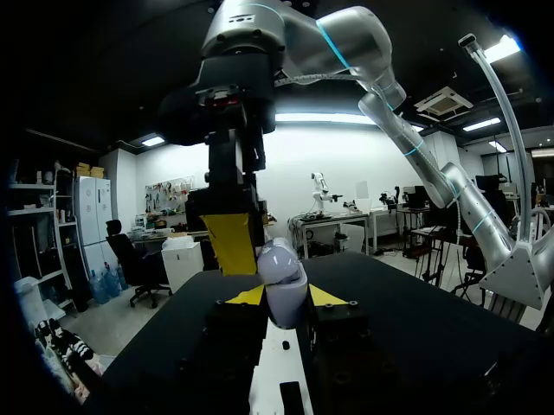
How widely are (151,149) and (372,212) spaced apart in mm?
4449

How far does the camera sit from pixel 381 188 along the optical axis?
335.2 cm

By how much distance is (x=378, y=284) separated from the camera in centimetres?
42.0

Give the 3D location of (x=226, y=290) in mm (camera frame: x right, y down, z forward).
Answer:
(-187, 215, 485)

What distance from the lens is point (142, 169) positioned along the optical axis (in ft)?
9.29

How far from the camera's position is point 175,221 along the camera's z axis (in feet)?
9.55

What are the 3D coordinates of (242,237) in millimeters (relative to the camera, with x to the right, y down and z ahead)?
(-23, 9, 86)

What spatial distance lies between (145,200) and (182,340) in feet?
12.49

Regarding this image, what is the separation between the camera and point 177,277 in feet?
6.14

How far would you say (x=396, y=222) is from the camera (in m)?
3.32

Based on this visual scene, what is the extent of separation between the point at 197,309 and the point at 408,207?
317.1cm

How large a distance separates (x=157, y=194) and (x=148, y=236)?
1.02 meters

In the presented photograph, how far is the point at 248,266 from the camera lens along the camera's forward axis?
3.70 inches

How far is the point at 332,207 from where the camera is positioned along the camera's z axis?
3.01 metres

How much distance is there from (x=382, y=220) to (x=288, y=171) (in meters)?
2.06

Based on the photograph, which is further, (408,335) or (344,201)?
(344,201)

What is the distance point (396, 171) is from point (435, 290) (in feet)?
12.61

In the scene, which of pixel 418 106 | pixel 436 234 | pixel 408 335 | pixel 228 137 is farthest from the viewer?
pixel 418 106

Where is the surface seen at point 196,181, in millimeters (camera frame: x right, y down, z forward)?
(-1684, -650, 2971)

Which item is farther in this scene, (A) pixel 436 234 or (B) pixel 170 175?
(B) pixel 170 175

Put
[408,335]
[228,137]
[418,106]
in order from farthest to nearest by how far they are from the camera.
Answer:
[418,106]
[408,335]
[228,137]

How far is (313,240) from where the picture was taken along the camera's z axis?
3.23 meters
